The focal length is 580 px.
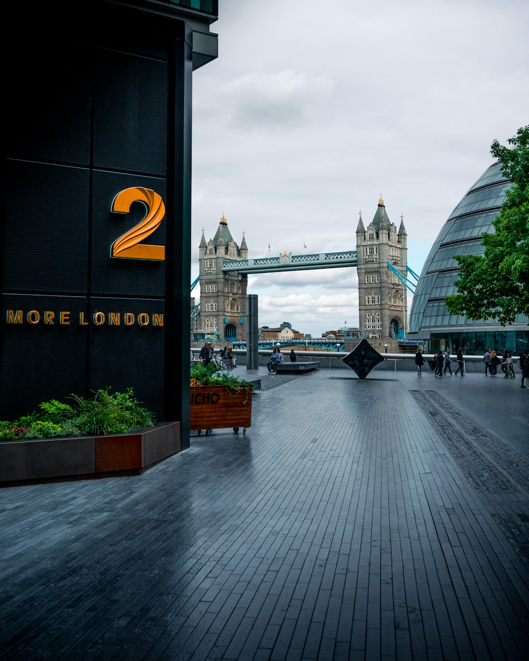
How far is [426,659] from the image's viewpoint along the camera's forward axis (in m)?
3.75

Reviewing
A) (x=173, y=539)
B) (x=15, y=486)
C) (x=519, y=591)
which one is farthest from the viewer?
(x=15, y=486)

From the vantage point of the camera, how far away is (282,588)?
15.8 feet

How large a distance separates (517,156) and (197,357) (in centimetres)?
4146

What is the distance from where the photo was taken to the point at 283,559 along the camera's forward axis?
213 inches

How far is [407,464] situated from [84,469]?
5.02 m

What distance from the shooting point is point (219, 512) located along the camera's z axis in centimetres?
688

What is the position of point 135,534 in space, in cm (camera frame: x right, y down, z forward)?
(-135, 213, 608)

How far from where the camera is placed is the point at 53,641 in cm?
399

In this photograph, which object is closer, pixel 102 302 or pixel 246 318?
pixel 102 302

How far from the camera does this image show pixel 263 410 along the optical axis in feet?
55.8

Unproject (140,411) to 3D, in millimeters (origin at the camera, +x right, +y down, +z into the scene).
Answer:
(-2066, 1350, 9734)

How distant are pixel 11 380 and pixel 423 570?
6.82 metres

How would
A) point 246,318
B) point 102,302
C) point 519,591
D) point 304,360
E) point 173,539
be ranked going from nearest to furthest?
point 519,591 < point 173,539 < point 102,302 < point 246,318 < point 304,360

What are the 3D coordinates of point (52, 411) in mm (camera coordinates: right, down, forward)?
(-3234, 1231, 8883)

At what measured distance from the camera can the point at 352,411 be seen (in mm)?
16234

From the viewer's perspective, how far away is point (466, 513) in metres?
6.80

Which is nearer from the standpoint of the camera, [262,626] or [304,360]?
[262,626]

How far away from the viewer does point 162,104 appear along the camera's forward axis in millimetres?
10750

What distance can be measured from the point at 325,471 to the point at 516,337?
4755 centimetres

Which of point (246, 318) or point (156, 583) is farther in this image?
point (246, 318)

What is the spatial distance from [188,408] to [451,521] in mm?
5626

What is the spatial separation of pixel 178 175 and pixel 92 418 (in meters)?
4.78
